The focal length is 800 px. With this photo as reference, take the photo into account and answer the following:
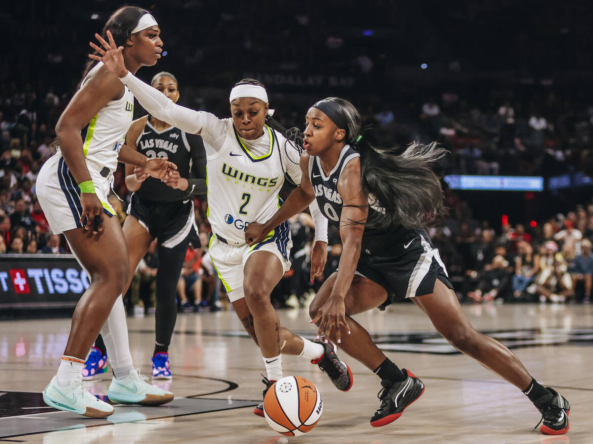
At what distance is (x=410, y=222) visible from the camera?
425 cm

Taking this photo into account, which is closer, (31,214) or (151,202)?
(151,202)

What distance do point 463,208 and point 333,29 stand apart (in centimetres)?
800

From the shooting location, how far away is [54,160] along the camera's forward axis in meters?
4.39

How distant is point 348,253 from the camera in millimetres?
3928

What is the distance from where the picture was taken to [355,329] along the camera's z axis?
4301mm

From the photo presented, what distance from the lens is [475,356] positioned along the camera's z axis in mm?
4106

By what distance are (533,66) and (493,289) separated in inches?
477

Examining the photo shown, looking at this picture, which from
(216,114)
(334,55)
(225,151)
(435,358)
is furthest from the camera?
(334,55)

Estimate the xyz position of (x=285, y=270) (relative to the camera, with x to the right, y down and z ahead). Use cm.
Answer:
(-7, 29, 483)

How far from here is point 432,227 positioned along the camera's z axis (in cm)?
505

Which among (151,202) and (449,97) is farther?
(449,97)

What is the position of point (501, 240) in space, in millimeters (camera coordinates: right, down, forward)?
(5166, 470, 20114)

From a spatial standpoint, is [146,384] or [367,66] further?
[367,66]

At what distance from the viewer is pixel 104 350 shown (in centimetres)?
597

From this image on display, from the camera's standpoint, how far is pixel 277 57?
2437cm

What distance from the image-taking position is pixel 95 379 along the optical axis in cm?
584

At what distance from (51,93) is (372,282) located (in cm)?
1490

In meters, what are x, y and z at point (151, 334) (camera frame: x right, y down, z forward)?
(-1.71, 1.33, 9.45)

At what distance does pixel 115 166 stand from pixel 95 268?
0.67m

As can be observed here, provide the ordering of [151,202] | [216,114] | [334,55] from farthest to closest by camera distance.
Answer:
[334,55] → [216,114] → [151,202]

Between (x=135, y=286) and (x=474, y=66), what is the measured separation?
18.3m

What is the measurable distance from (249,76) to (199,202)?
246 inches
